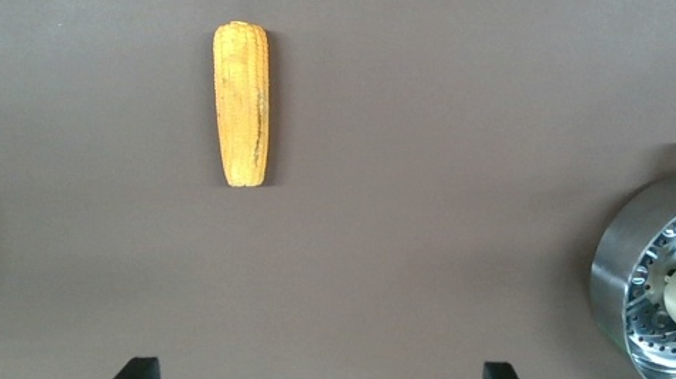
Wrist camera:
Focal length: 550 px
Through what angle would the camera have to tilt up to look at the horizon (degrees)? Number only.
77
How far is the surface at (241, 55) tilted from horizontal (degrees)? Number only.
12
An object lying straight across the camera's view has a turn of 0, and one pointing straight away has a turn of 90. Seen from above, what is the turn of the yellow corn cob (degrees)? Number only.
90
